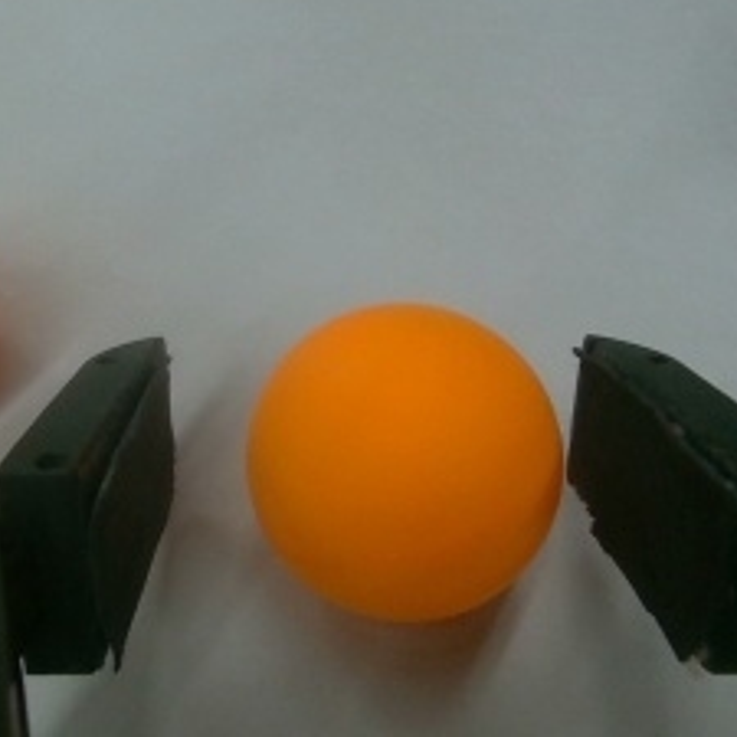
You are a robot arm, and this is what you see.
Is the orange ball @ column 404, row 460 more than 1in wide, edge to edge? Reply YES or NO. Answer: YES.
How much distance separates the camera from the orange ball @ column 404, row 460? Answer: About 7.5cm.
